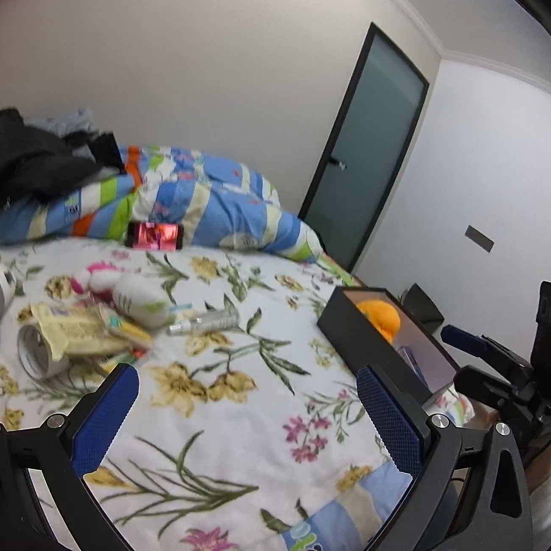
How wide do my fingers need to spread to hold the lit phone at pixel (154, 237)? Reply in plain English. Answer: I'd put it at 77 millimetres.
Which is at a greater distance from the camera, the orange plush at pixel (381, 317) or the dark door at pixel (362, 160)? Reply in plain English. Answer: The dark door is the farther one.
